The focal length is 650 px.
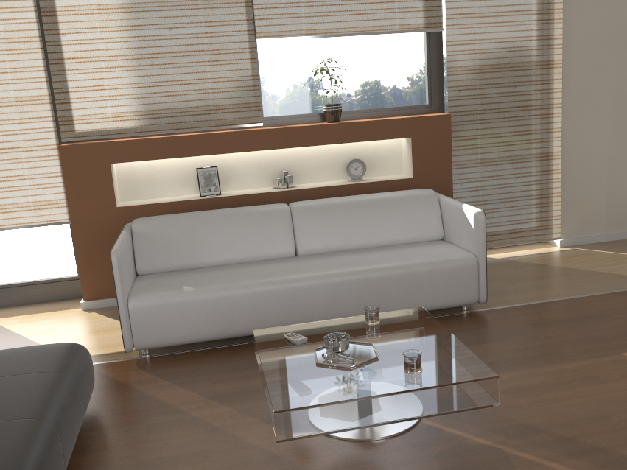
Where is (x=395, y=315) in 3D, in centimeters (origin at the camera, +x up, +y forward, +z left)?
(-41, 333, -42)

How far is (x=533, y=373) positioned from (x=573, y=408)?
39cm

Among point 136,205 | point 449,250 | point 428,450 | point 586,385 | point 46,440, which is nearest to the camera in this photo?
point 46,440

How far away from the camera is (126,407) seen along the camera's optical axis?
3.23 metres

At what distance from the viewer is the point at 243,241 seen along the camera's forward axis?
14.3ft

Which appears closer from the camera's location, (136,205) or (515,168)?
(136,205)

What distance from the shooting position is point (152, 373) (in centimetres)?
361

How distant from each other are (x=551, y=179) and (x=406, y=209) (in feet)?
5.31

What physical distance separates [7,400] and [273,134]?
2809mm

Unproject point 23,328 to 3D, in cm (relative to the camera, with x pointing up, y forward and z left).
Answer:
(-65, 452, 199)

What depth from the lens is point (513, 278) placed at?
477 centimetres

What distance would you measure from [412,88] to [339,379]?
3.29 metres

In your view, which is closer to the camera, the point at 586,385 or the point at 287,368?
the point at 287,368

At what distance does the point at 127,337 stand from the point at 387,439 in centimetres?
173

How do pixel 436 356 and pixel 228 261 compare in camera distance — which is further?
pixel 228 261

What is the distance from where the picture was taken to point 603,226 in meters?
5.60

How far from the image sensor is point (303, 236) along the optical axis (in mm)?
4414

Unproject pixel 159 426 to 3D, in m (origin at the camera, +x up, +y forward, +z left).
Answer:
(-0.88, 3.00, 0.71)

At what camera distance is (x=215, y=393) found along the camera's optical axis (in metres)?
3.30

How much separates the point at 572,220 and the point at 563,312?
69.4 inches

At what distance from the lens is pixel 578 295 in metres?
4.32

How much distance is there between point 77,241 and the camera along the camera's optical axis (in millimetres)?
4756

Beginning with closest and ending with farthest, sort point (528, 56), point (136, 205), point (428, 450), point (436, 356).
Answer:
point (428, 450), point (436, 356), point (136, 205), point (528, 56)
